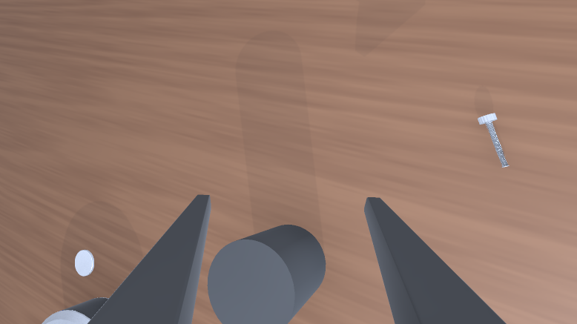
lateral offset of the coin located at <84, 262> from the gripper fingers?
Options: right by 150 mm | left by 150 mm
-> left by 150 mm
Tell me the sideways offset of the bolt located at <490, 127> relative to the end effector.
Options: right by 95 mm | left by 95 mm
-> right by 95 mm
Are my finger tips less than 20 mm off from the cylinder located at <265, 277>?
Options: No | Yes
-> No
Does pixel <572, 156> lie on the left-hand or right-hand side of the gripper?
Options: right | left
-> right
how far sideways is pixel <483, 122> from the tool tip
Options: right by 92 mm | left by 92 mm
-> right by 92 mm
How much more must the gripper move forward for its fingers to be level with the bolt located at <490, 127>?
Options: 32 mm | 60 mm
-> 32 mm
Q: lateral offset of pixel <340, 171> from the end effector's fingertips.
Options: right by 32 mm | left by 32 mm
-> right by 32 mm
